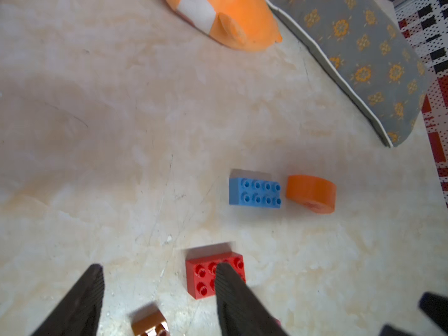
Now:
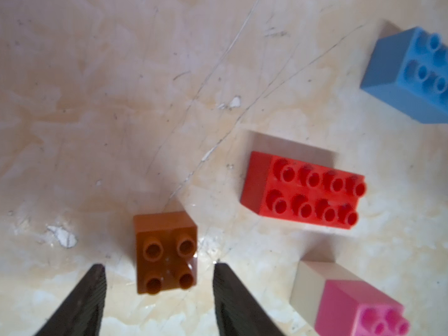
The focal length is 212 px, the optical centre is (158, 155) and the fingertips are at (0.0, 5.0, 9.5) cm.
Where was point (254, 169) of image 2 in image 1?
[188, 271]
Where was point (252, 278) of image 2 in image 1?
out of view
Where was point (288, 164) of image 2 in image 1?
[200, 268]
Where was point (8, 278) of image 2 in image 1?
out of view
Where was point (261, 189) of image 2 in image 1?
[193, 283]
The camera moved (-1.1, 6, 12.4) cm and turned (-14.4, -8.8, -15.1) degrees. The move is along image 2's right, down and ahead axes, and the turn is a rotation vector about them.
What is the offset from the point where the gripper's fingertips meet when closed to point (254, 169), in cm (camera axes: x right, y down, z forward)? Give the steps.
Same point in image 1: (188, 271)
Lens distortion: small
Without the rotation = (188, 271) rotated by (14.4, 8.8, 15.1) degrees = (195, 219)
Shift in x = 195 - 254 = -59 px
Pixels from centre = 195 - 158 = 37 px
Depth = (focal length · move right - pixels from centre · move ahead) / shift = (212 · (-1.1) - 37 · 12.4) / (-59) = (-233.2 - 458.8) / (-59) = -692 / (-59) = 11.7 cm
Right of the camera = (x - centre x) · depth / focal length = (254 - 158) · 11.7 / 212 = 5.3 cm
Down from the camera = (y - centre y) · depth / focal length = (169 - 155) · 11.7 / 212 = 0.8 cm
Offset = (right, down, depth) - fingertips = (5.3, 0.8, 11.7) - (0.0, 5.0, 9.5) = (5.3, -4.2, 2.2) cm
Between the fingers? no
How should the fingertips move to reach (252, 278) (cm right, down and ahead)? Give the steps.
Same point in image 1: out of view, so can't triangulate
Estimated depth ≈ 14.0 cm
Right of the camera ≈ 6.2 cm
Down from the camera ≈ 7.6 cm
Offset = (right, down, depth) - fingertips = (6.2, 7.6, 14.0) - (0.0, 5.0, 9.5) = (6.2, 2.6, 4.5) cm
Between the fingers? no
